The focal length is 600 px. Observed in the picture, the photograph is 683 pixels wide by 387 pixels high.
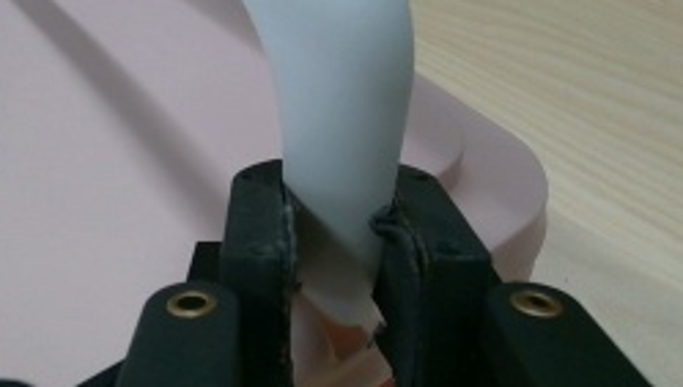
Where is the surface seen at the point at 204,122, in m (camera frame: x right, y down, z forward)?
(-0.037, -0.019, 0.158)

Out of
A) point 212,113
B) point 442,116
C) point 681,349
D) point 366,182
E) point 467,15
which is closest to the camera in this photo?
point 366,182

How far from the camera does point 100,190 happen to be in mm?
134

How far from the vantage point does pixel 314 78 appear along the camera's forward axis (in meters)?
0.08

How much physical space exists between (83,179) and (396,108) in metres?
0.09

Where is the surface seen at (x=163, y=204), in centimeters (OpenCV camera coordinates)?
(-4.0, 0.2, 13.0)

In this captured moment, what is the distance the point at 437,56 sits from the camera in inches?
14.94

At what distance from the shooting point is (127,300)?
0.10 m

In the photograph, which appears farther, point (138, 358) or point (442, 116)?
point (442, 116)

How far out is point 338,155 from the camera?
8.7 centimetres

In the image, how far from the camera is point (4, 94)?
0.523 ft

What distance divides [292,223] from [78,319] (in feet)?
0.14

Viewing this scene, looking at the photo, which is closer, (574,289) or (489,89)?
(574,289)

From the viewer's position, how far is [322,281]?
0.335 feet

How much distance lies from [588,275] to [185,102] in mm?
215

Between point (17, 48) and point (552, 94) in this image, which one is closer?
point (17, 48)

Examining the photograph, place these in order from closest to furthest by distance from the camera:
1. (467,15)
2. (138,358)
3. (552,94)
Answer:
(138,358) < (552,94) < (467,15)

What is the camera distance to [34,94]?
16.1 cm

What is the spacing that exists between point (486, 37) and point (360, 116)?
322 millimetres

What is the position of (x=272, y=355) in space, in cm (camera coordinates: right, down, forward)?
(-0.9, 2.1, 7.8)

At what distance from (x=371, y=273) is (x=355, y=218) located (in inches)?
0.42

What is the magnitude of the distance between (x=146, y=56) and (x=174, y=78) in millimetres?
14

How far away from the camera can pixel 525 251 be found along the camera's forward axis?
0.18 meters
